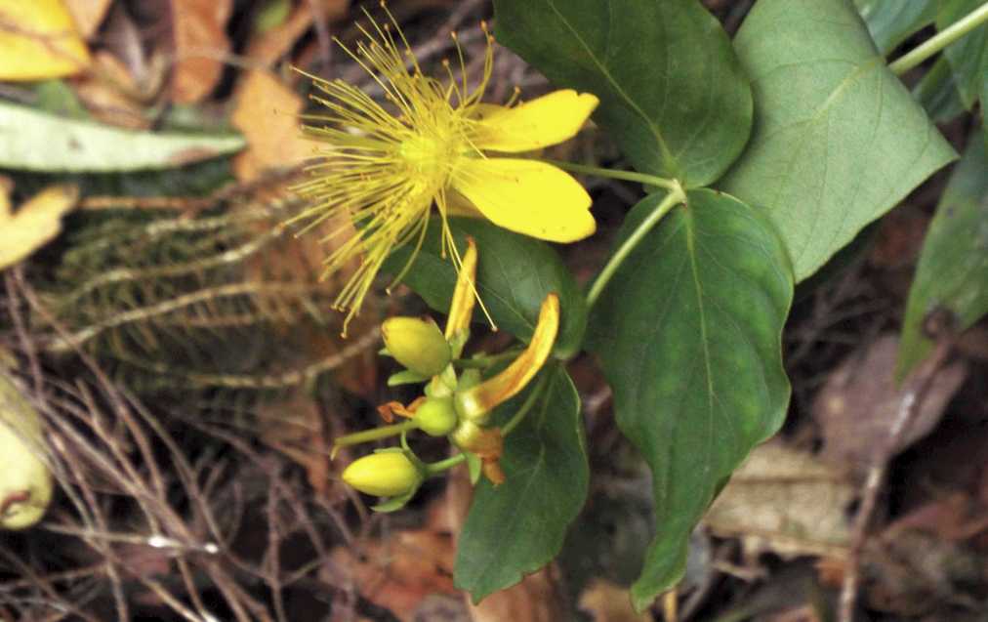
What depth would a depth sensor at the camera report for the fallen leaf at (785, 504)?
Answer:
24.6 cm
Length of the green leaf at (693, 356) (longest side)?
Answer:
4.5 cm
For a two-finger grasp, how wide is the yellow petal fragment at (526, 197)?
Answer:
0.7 cm
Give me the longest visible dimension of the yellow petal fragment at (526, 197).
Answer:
1.5 cm
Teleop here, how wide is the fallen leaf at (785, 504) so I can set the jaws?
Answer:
1.9 cm
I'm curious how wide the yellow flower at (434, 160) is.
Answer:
2.8 cm
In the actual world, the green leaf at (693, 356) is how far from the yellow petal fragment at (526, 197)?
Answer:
2.5 cm
